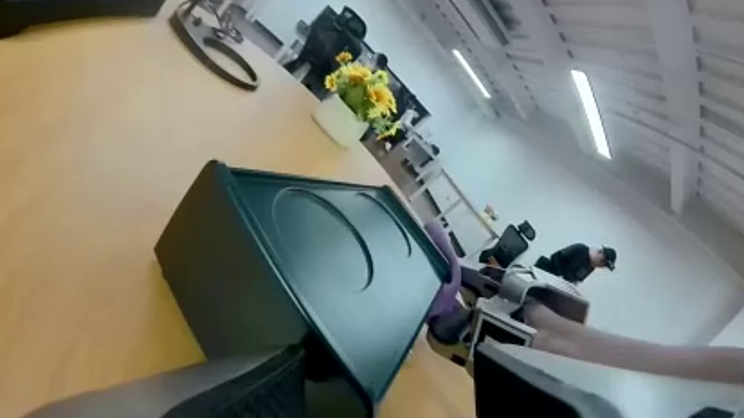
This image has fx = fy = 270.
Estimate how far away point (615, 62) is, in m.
2.237
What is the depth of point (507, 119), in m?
5.103
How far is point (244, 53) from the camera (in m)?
0.534
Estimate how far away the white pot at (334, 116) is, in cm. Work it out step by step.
Physical size ≈ 12.6 cm
Edge pixels: (319, 103), (359, 140)
Apparent size = sqrt((359 - 319)^2 + (140 - 103)^2) = 54 px
Depth = focal length * physical size / apparent size = 270 * 12.6 / 54 = 63.0 cm
